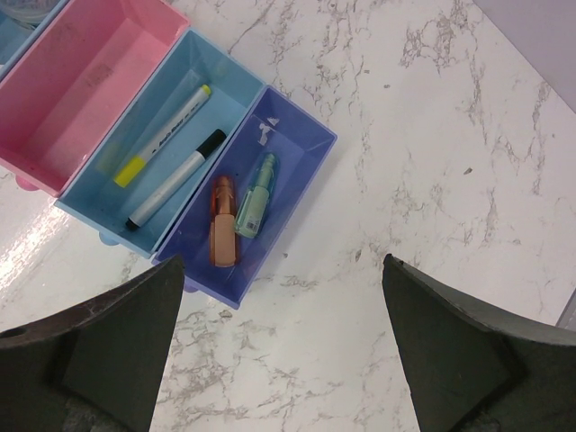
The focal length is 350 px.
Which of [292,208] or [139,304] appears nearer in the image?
[139,304]

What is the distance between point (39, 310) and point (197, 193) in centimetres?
18.0

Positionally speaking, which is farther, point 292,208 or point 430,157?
point 430,157

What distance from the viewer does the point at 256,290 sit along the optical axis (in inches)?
13.78

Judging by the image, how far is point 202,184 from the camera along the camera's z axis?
0.268 meters

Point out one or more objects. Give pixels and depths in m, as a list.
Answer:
- black-capped marker [175,180]: 0.324 m
- yellow-tipped pen [163,135]: 0.319 m

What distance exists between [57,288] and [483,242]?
45.6cm

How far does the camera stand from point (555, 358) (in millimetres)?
54

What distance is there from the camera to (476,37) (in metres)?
0.430

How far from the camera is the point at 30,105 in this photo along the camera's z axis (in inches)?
10.79

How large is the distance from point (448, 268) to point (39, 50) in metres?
0.437

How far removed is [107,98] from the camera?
1.044 feet

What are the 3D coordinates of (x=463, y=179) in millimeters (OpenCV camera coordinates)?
(212, -44, 418)

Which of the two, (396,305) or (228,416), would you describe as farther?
(228,416)

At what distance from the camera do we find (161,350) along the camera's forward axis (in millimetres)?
122

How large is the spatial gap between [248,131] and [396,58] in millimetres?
198

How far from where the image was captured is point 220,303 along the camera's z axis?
34.0 cm

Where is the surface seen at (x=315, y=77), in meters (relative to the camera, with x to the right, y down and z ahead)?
(0.031, -0.148, 0.374)
